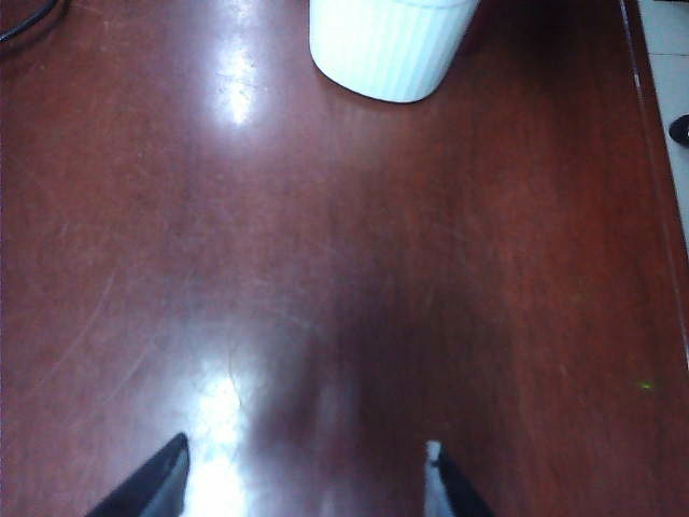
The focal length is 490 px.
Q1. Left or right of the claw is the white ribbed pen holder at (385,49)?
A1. Right.

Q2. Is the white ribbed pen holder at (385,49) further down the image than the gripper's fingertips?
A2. No.

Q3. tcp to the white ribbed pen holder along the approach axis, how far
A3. 20.4 cm.

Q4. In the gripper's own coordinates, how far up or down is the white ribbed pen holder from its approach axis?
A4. Up 5.2 cm.

